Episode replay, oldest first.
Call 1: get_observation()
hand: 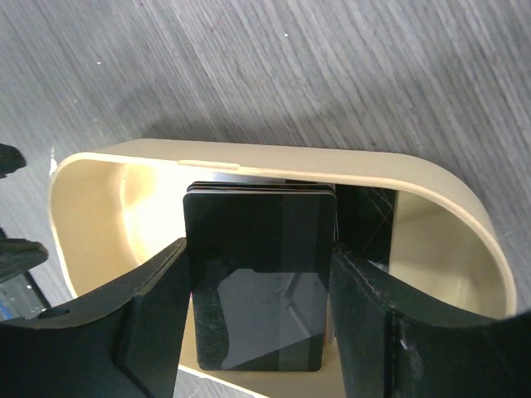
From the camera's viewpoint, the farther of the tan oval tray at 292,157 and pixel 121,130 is pixel 121,130.
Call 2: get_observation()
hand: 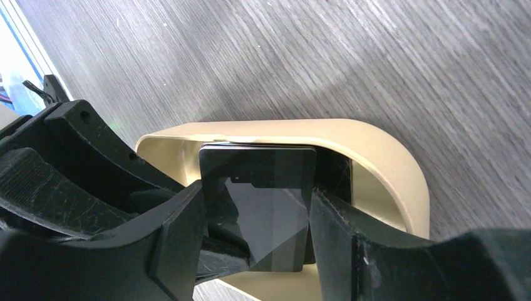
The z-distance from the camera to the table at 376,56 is 11.7 centimetres.
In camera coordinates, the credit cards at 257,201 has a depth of 13.5 centimetres.
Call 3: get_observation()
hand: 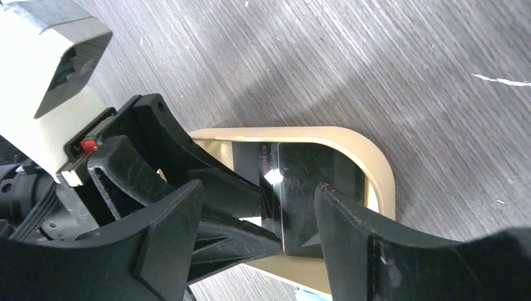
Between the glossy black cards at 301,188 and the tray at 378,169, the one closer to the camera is the tray.
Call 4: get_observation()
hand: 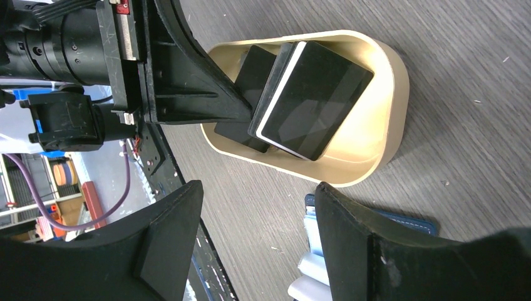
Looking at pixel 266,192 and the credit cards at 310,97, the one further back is pixel 266,192.
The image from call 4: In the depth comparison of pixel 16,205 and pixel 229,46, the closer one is pixel 229,46.
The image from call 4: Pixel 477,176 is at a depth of 16.5 centimetres.
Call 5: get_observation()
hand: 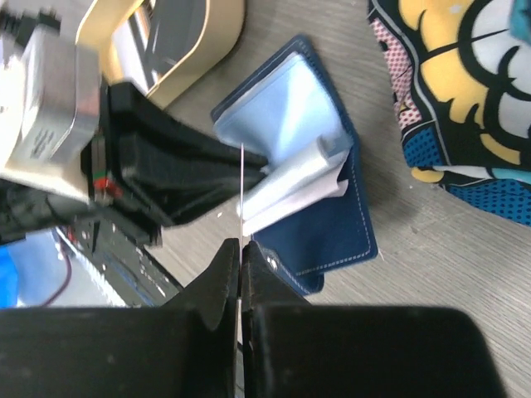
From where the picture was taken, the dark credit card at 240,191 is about 25.7 centimetres away.
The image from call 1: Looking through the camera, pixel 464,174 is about 12.8 centimetres away.
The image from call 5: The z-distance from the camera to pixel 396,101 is 20.8 centimetres.
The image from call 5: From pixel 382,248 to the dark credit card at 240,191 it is 10.4 centimetres.
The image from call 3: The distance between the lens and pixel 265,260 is 19.5 centimetres.
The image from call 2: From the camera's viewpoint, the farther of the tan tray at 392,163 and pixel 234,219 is pixel 234,219.
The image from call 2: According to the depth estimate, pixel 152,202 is 15.1 centimetres from the camera.
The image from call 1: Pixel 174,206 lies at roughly 19.1 centimetres from the camera.
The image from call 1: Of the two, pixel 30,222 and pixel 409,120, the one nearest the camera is pixel 409,120.
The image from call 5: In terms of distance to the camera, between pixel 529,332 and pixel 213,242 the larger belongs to pixel 213,242.
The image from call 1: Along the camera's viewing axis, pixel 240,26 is 14.5 centimetres out.
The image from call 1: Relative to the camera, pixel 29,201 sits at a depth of 25.3 centimetres.
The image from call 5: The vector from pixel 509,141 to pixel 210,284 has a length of 14.2 centimetres.
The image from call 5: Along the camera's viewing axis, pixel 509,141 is 15.7 centimetres out.
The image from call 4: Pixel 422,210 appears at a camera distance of 19.0 centimetres.
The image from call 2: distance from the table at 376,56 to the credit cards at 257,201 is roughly 8.6 centimetres
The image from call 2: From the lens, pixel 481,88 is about 9.9 centimetres away.
